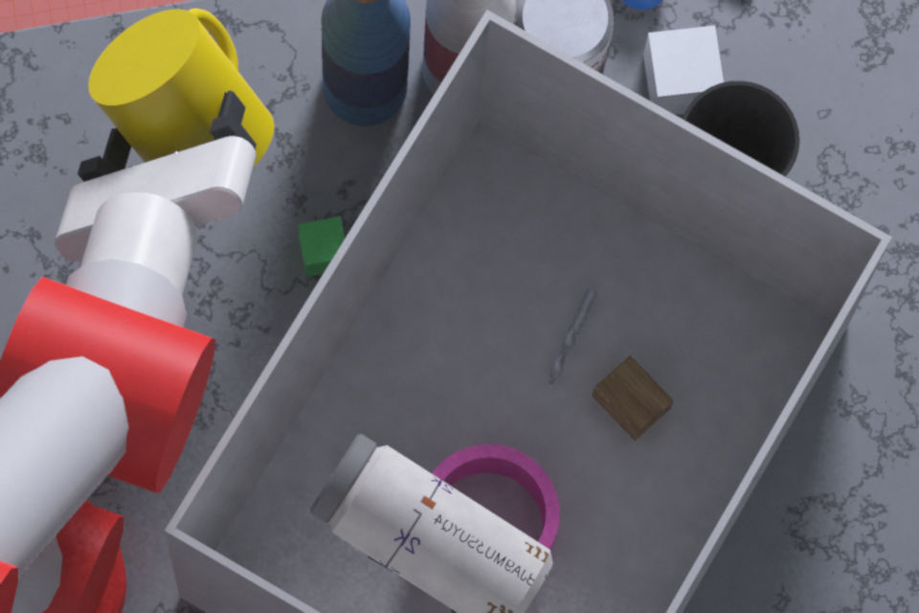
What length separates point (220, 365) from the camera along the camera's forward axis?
2628 mm

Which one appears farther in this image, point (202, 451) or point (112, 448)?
point (202, 451)

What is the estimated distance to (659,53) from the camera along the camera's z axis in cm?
264.7

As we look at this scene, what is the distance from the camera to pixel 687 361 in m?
2.635

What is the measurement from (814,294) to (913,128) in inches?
6.29

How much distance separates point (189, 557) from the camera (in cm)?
241.5

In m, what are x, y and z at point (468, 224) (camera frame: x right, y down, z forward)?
(0.006, -0.057, 2.656)

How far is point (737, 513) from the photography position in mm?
2547

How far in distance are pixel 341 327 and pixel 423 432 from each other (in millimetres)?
98

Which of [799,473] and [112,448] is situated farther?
[799,473]

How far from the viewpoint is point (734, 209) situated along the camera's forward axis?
100.01 inches

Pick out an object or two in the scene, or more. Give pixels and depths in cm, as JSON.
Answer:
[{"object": "block", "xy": [632, 397], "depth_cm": 260.0}]

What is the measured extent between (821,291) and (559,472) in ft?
0.715

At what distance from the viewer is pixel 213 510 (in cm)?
248.7

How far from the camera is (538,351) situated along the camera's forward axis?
8.640 feet

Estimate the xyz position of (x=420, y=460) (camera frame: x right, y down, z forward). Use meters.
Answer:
(-0.027, 0.105, 2.611)

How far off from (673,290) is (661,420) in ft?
0.307
